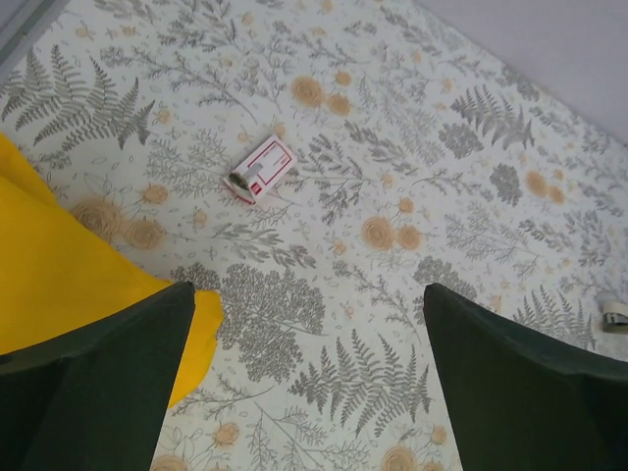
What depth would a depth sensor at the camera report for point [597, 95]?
Its depth is about 23.5in.
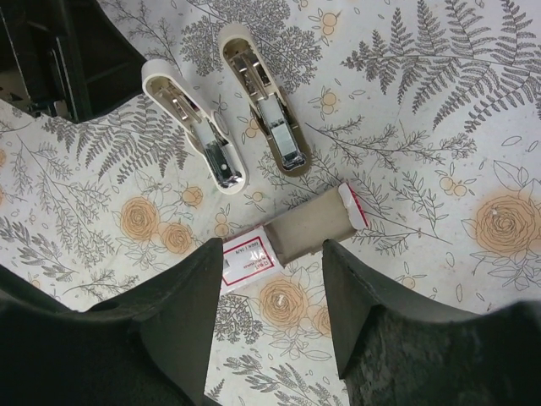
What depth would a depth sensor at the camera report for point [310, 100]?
Its depth is about 10.0in.
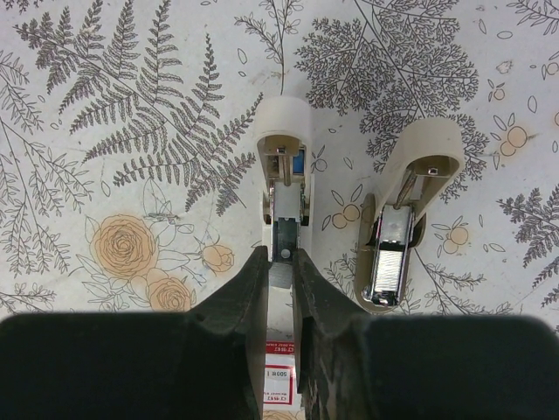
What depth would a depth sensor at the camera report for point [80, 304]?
Its depth is about 8.2in.
